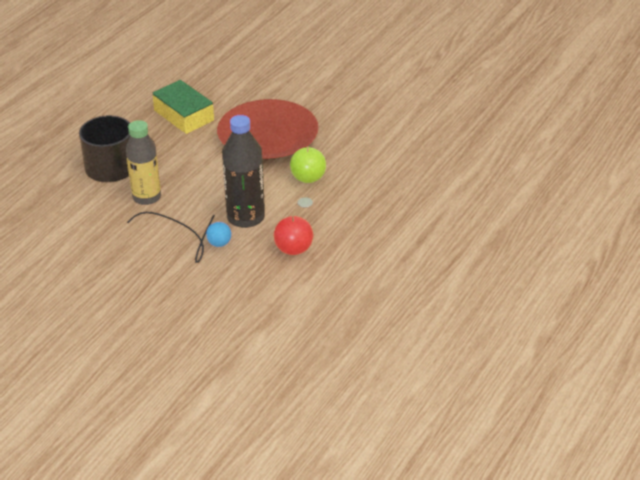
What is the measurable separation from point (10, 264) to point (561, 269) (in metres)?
0.862

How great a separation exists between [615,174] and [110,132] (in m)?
0.864

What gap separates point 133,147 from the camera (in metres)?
2.097

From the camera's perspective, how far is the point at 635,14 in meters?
2.607

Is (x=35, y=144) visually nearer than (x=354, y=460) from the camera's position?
No

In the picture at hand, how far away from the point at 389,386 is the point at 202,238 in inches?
16.95

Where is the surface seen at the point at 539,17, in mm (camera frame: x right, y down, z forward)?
(437, -443, 2603)

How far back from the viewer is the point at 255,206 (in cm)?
209.5

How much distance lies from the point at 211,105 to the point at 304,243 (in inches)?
16.28

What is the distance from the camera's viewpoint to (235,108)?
2.333 meters

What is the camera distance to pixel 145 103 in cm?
239.0

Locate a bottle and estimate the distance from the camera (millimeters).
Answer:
(142,165), 2112 millimeters

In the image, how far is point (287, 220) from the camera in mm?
2042

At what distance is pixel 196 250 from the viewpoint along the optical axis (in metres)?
2.076

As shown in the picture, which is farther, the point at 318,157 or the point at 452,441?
the point at 318,157

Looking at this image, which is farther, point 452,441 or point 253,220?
point 253,220

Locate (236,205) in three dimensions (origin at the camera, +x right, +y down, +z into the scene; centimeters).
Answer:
(-13.3, -5.5, 208.9)

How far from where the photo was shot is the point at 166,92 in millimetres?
2343
